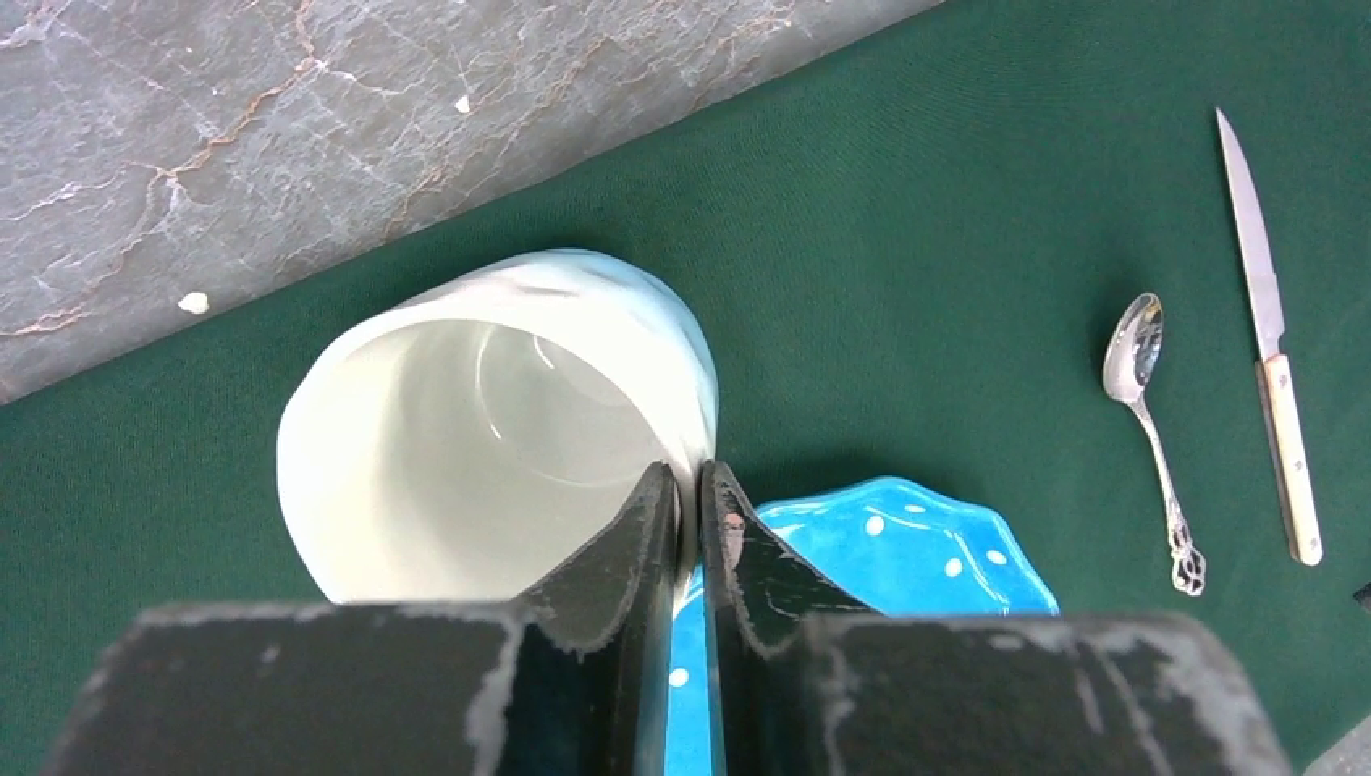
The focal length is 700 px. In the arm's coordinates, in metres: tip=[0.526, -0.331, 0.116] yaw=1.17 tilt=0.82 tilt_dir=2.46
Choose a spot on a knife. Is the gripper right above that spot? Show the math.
Knife: pixel (1263, 295)
Going straight down, the gripper lands at: (623, 425)
Gap right in the image ≈ 0.306 m
Gap up in the image ≈ 0.043 m
Image right, in the arm's axes = (cos(yaw), sin(yaw)) = (cos(1.17), sin(1.17)) = (0.390, 0.921)
Image up, in the arm's axes = (-sin(yaw), cos(yaw)) = (-0.921, 0.390)
Move = gap right * image right + gap up * image up = 0.306 * (0.390, 0.921) + 0.043 * (-0.921, 0.390) = (0.080, 0.299) m
New position = tip + move = (0.526, -0.331) + (0.080, 0.299) = (0.606, -0.032) m
Length of the move = sqrt(0.080^2 + 0.299^2) = 0.310 m
Lined up (within 0.02 m)? 0.310 >= 0.02, so no
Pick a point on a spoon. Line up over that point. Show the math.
Spoon: pixel (1135, 346)
Going straight down, the gripper lands at: (623, 425)
Gap right in the image ≈ 0.215 m
Gap up in the image ≈ 0.020 m
Image right, in the arm's axes = (cos(yaw), sin(yaw)) = (cos(1.17), sin(1.17)) = (0.390, 0.921)
Image up, in the arm's axes = (-sin(yaw), cos(yaw)) = (-0.921, 0.390)
Move = gap right * image right + gap up * image up = 0.215 * (0.390, 0.921) + 0.020 * (-0.921, 0.390) = (0.065, 0.206) m
New position = tip + move = (0.526, -0.331) + (0.065, 0.206) = (0.591, -0.125) m
Length of the move = sqrt(0.065^2 + 0.206^2) = 0.216 m
Lined up to begin with (within 0.02 m)? 0.216 >= 0.02, so no
